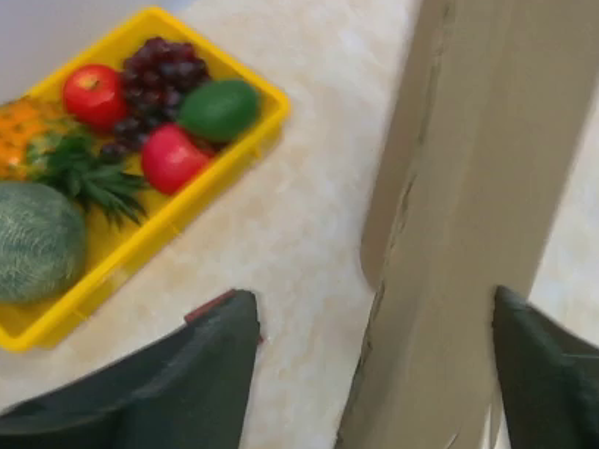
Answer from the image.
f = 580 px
depth check: point <110, 250> vs point <179, 370>, which is farther
Point <110, 250>
depth check: point <80, 248> vs point <379, 113>, which is farther
Point <379, 113>
Where along the depth axis is point <577, 179>, counting from the camera (inches)?
~24.5 in
Check: point <262, 347> nearer than 10 in to camera?
Nope
